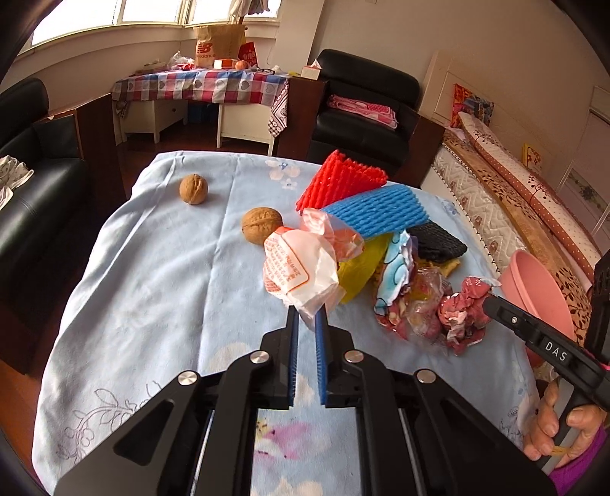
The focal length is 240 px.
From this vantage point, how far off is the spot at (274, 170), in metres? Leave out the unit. 0.301
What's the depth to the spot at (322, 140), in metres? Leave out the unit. 1.196
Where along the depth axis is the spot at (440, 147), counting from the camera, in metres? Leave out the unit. 1.127
